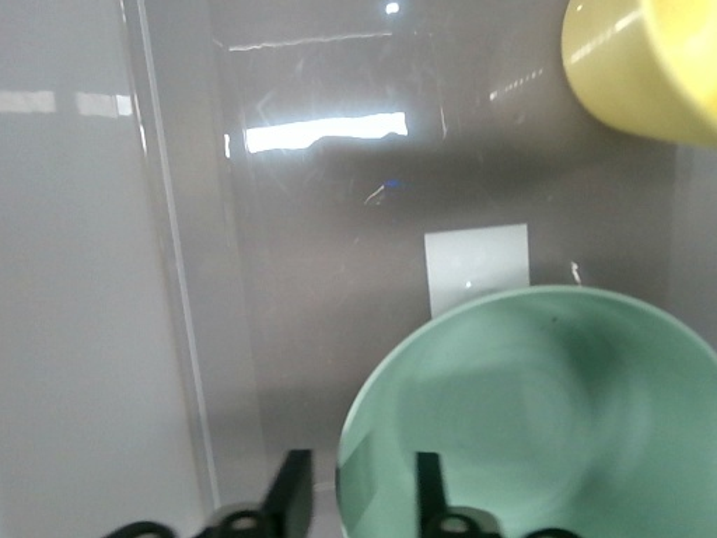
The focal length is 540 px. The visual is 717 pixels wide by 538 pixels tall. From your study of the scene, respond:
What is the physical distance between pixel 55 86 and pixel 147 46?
0.106 feet

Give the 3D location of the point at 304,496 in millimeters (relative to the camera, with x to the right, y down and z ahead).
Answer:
(-15, 63, 149)

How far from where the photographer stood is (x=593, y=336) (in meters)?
0.179

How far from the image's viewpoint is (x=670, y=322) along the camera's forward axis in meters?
0.141

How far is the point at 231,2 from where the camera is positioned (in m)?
0.179

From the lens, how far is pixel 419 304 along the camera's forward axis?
7.54 inches

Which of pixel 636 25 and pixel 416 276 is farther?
pixel 416 276

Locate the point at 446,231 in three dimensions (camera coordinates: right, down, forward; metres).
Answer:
(0.030, -0.013, 0.186)

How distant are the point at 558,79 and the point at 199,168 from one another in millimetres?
122

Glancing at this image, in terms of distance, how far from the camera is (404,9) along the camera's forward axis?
0.175m

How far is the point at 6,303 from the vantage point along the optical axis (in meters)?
0.198

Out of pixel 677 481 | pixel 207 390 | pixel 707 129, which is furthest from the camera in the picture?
pixel 207 390

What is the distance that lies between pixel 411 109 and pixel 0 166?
0.137m

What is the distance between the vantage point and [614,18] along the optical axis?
0.109 m

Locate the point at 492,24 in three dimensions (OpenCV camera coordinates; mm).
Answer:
(43, -77, 173)

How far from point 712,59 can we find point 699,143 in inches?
3.12

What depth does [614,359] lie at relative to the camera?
0.179 meters

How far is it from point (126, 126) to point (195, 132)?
2.2cm

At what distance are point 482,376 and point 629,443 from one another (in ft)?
0.197

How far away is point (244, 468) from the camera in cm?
20.7

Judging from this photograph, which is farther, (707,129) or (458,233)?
(458,233)

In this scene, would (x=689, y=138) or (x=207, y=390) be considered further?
(x=207, y=390)

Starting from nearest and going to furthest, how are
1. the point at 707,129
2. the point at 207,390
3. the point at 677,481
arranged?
the point at 707,129 < the point at 677,481 < the point at 207,390
